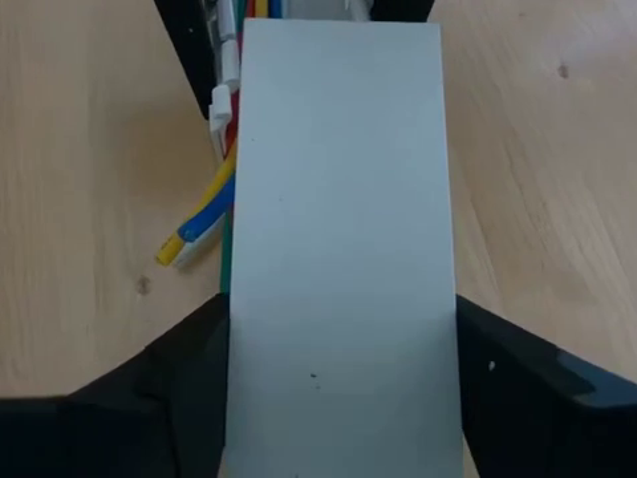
Query: Where along the depth axis is pixel <15, 259>, counting from the camera?
A: 224 mm B: 89 mm C: 142 mm
Result: C
Query: What is the range offset of pixel <179, 69> behind pixel <250, 163>?
A: 74 mm B: 35 mm
Result: A
Query: What's the z-distance of pixel <624, 367> from the camera?
A: 142 mm B: 312 mm
Result: A
